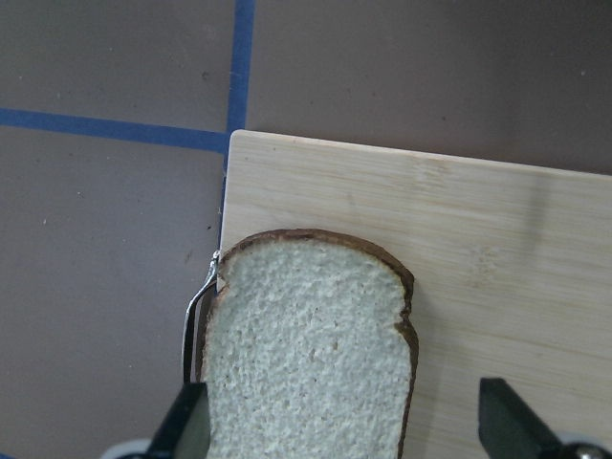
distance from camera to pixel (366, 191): 20.0 cm
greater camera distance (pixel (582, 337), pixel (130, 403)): pixel (130, 403)
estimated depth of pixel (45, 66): 25.0 cm
